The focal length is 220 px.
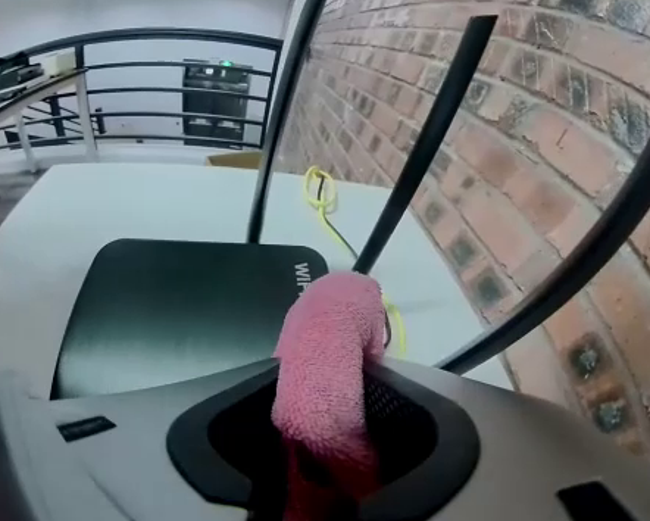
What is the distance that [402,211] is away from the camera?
0.120m

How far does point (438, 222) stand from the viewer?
31.8 cm

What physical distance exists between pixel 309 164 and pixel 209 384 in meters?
1.040

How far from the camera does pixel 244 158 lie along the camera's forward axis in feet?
4.223

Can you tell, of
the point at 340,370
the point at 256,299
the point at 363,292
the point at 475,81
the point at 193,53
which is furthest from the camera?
the point at 193,53

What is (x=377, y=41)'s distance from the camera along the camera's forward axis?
43.4cm

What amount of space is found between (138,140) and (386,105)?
85.39 inches

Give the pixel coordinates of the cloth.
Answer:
(330,362)

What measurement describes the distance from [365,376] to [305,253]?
0.109 metres

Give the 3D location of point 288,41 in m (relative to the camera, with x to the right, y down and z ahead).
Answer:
(-0.208, -1.214, 0.904)

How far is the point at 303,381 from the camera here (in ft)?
0.250

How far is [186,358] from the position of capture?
0.343ft

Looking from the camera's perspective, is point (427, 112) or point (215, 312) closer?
point (215, 312)

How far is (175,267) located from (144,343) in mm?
54

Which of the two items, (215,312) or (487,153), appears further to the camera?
(487,153)

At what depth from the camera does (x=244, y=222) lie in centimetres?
24.3

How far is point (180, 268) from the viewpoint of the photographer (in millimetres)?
135

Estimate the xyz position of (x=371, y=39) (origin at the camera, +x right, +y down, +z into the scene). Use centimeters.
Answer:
(13.2, -63.3, 45.7)
